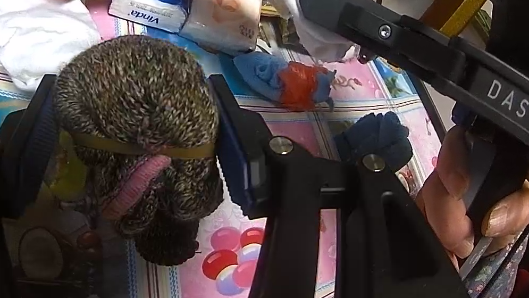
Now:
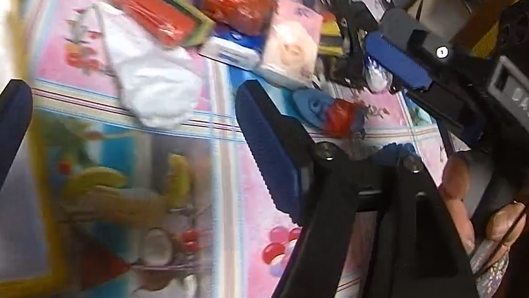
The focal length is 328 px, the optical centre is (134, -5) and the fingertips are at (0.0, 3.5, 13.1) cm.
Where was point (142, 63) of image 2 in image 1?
[21, 15]
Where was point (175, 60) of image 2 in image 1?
[66, 13]
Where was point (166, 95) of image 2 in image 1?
[41, 48]
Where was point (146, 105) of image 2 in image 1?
[16, 61]
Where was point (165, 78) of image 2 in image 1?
[44, 28]
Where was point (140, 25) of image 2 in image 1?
out of view
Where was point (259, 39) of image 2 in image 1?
out of view
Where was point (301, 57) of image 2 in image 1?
[239, 13]
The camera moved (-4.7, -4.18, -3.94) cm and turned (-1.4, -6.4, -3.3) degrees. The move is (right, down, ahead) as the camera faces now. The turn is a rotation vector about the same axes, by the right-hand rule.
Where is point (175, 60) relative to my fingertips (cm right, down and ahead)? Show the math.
Match in image 1: (66, 13)
Lens distortion: small
With the camera's turn undone = (66, 13) rotated by (1.4, 6.4, 3.3) degrees = (103, 2)
Parallax in x = 103 - 175 = -72 px
Pixels from centre = 103 - 134 = -31 px
Depth = (focal length * move right - pixels from centre * move ahead) / parallax = (328 * (-4.7) - (-31) * (-3.94)) / (-72) = (-1541.6 - 122.14) / (-72) = -1663.74 / (-72) = 23.1 cm
Right of the camera ~ 3.0 cm
Down from the camera ~ 4.7 cm
Offset = (right, down, depth) - fingertips = (3.0, 4.7, 23.1) - (0.0, 3.5, 13.1) = (3.0, 1.2, 10.0) cm
Between the fingers? no
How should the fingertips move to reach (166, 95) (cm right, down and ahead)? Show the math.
Match in image 1: (41, 48)
Lens distortion: small
With the camera's turn undone = (41, 48) rotated by (1.4, 6.4, 3.3) degrees = (77, 34)
Parallax in x = 77 - 166 = -89 px
Pixels from centre = 77 - 134 = -57 px
Depth = (focal length * move right - pixels from centre * move ahead) / parallax = (328 * (-4.7) - (-57) * (-3.94)) / (-89) = (-1541.6 - 224.58) / (-89) = -1766.18 / (-89) = 19.8 cm
Right of the camera ~ 2.0 cm
Down from the camera ~ 6.2 cm
Offset = (right, down, depth) - fingertips = (2.0, 6.2, 19.8) - (0.0, 3.5, 13.1) = (2.0, 2.7, 6.7) cm
Between the fingers? no
